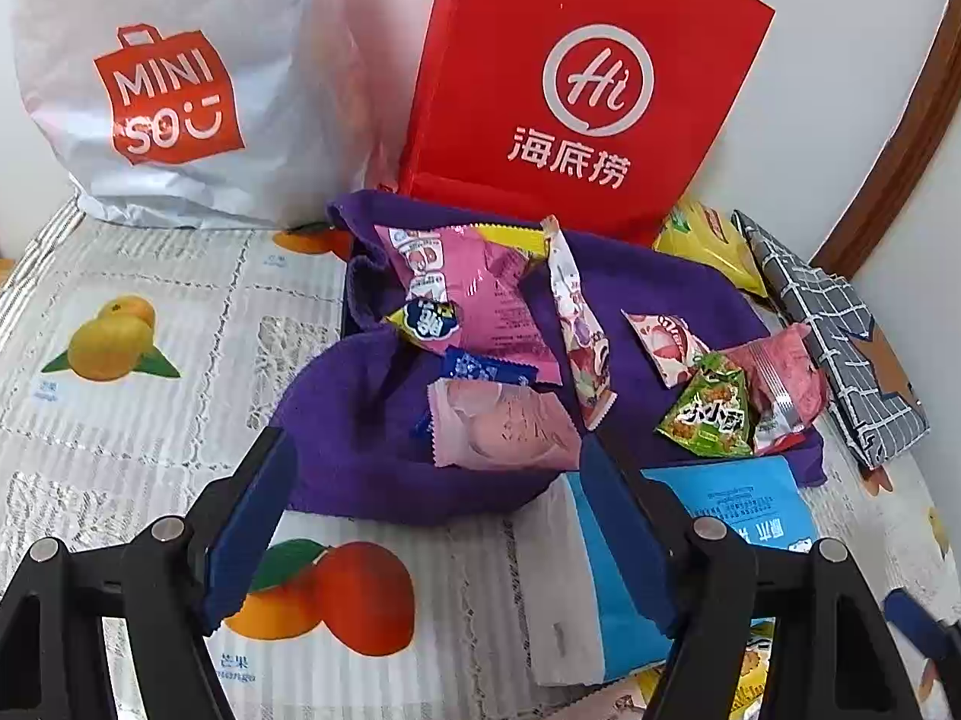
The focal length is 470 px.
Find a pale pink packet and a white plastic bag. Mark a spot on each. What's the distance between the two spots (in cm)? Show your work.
Pale pink packet: pixel (501, 423), depth ≈ 20.1 cm
White plastic bag: pixel (166, 51), depth ≈ 19.8 cm
Gap in the image plane ≈ 26.4 cm
Depth gap = 20.1 − 19.8 = 0.3 cm
Distance = √(gap in the image plane² + depth gap²) = √(26.4² + 0.3²) = 26.4 cm
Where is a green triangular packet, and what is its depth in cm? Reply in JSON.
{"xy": [710, 408], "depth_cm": 25.0}
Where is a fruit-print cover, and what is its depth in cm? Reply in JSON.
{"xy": [105, 347], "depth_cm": 21.5}
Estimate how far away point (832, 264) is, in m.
0.55
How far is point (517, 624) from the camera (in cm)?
17.2
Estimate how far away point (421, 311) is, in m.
0.25
